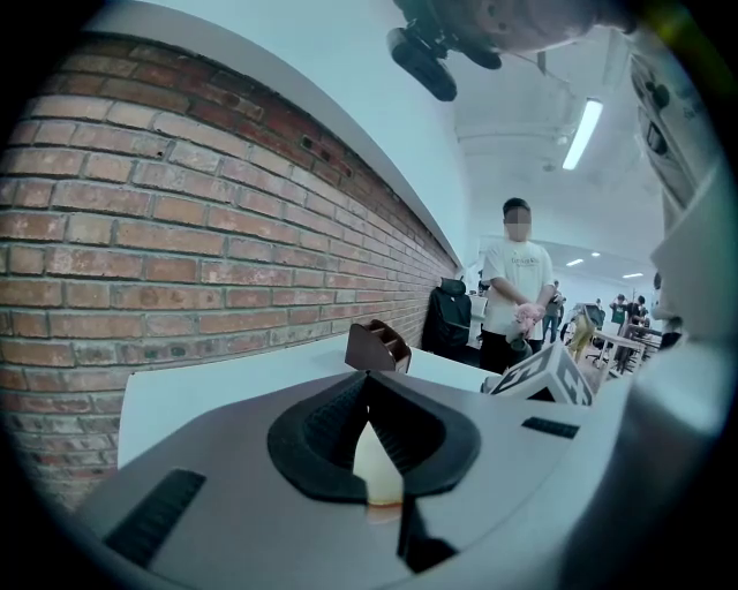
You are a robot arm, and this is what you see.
Prompt: Could you check if the surface at <505, 159> is closer to the camera than 4000 mm?
Response: Yep.

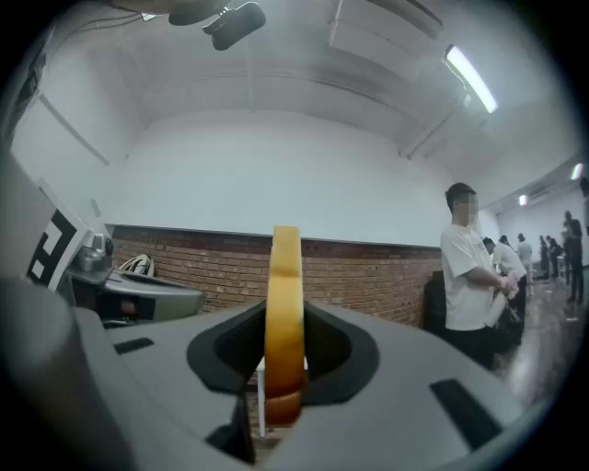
Prompt: Could you check if the surface at <353, 252> is closer to the camera than 900 mm?
Response: Nope.

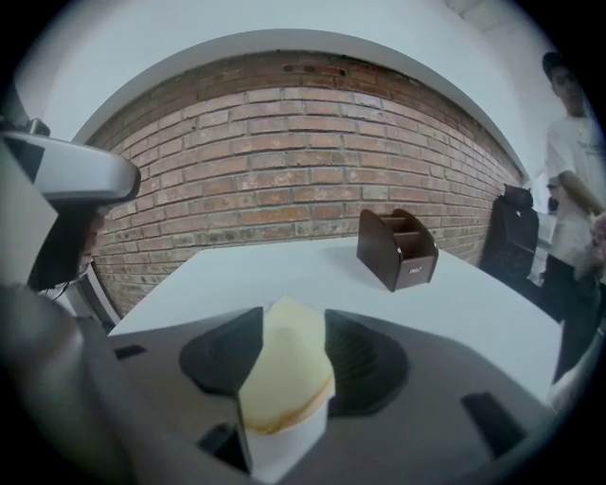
Prompt: Could you check if the surface at <283, 115> is closer to the camera than 200 mm?
Response: Nope.

